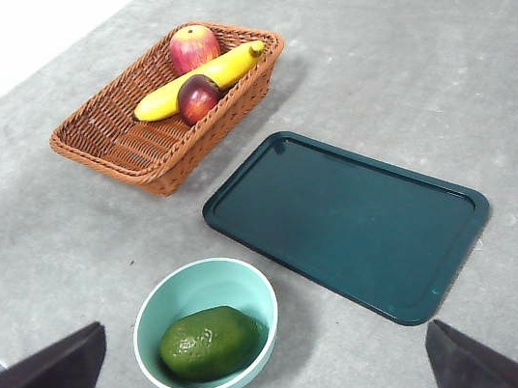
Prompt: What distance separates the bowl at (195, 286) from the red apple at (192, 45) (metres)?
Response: Roughly 0.355 m.

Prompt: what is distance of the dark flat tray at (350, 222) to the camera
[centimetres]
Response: Roughly 44.5 cm.

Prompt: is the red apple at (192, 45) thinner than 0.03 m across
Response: No.

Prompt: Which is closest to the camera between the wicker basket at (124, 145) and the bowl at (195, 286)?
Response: The bowl.

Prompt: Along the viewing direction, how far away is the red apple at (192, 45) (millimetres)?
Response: Roughly 587 mm.

